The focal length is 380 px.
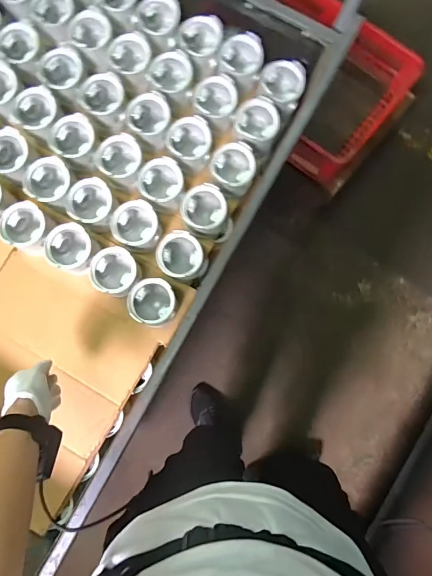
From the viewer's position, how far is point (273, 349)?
4.119 feet

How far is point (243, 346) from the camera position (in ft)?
4.08

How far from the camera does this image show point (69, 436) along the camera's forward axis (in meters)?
0.73

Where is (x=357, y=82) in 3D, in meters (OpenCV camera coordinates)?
(0.451, -0.653, 1.197)

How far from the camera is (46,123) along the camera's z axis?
2.415ft

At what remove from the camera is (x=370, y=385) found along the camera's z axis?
4.136ft

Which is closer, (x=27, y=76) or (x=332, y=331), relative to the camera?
(x=27, y=76)

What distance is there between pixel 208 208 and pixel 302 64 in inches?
13.10

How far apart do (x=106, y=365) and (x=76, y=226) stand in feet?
0.92

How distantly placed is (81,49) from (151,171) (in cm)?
28.5

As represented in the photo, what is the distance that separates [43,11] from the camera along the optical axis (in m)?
0.78

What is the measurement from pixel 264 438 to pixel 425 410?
524 mm

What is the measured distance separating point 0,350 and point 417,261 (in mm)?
1305

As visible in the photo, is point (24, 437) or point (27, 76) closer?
point (24, 437)

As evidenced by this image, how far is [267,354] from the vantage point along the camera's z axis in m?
1.25

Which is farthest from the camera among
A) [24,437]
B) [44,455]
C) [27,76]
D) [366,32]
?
[366,32]

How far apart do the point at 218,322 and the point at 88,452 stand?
61.4 centimetres

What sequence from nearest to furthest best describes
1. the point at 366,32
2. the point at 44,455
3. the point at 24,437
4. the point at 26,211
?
the point at 24,437 → the point at 44,455 → the point at 26,211 → the point at 366,32

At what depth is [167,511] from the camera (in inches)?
16.49

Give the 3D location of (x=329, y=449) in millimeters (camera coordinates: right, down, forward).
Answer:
(377, 535, 1246)

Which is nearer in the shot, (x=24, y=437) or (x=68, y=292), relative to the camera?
(x=24, y=437)

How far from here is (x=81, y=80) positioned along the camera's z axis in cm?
75.4

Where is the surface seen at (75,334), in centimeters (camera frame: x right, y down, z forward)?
(-28.7, 9.4, 76.9)
